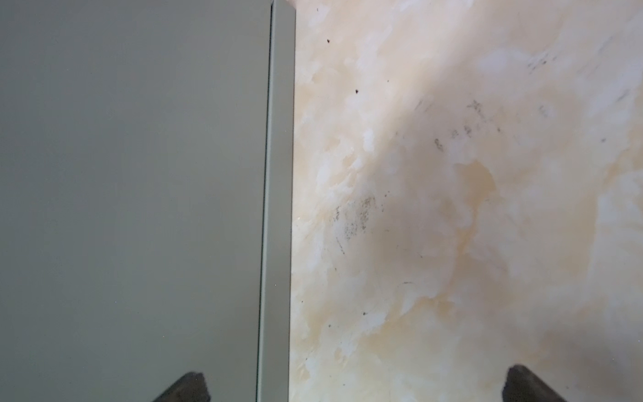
Please verify whether the lens is less than 9.4 inches from pixel (578, 170). (yes/no) yes
Tell me how far into the scene pixel (257, 313) sits, measured from the camera. Use inches. Leave out the unit. 7.1
Let me check the distance from pixel (578, 170) to pixel (596, 392). Use inches. Leave out the unit. 2.8
For this image, determine the depth of pixel (277, 141). Use inches. Leave out the unit. 8.3
Which is closer: pixel (152, 371), pixel (211, 136)? pixel (152, 371)
Between pixel (489, 388) and pixel (596, 392), what's closest to the camera? pixel (596, 392)
From pixel (277, 141), how far is pixel (489, 388) (inches)? Leave out the unit. 6.8
Now find how far pixel (211, 136) is from pixel (257, 313). Use inches. Leave out the unit. 3.8
